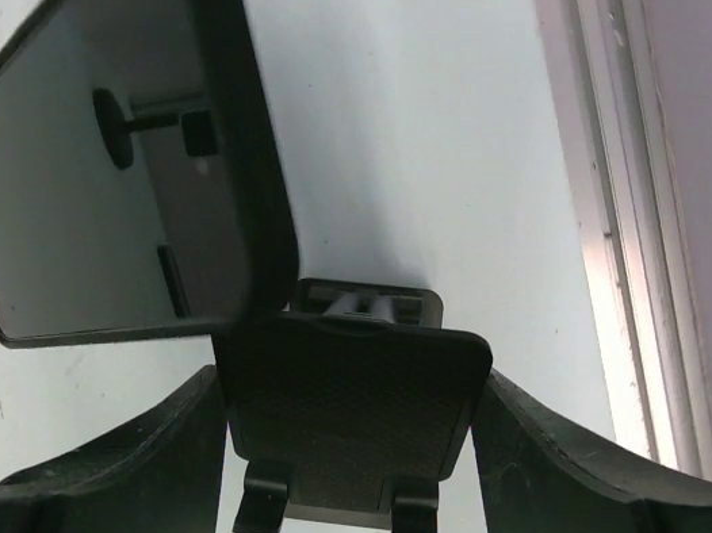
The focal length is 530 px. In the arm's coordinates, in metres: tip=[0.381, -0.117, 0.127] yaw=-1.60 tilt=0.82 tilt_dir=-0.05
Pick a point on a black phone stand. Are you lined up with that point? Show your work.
Black phone stand: pixel (352, 420)
Going straight down, the gripper lands at: (353, 374)
Error right in the image ≈ -0.001 m
Error up in the image ≈ -0.011 m
Image right, in the arm's axes = (cos(yaw), sin(yaw)) = (cos(-1.60), sin(-1.60)) = (-0.029, -1.000)
Image up, in the arm's axes = (-sin(yaw), cos(yaw)) = (1.000, -0.029)
Move = error right × image right + error up × image up = -0.001 × (-0.029, -1.000) + (-0.011) × (1.000, -0.029) = (-0.011, 0.001) m
Goal = tip + move = (0.381, -0.117) + (-0.011, 0.001) = (0.370, -0.116) m
Distance to move = √((-0.011)² + 0.001²) = 0.011 m
Lined up (within 0.02 m)? 0.011 < 0.02, so yes
